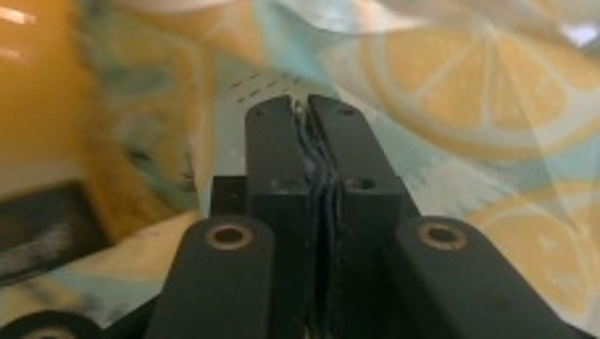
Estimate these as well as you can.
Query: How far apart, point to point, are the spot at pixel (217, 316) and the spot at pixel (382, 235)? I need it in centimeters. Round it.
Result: 3 centimeters
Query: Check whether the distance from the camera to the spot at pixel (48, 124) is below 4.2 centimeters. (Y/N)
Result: N
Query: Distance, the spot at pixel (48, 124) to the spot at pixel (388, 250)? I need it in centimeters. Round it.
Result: 6 centimeters
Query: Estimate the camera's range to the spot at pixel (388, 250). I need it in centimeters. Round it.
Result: 7 centimeters
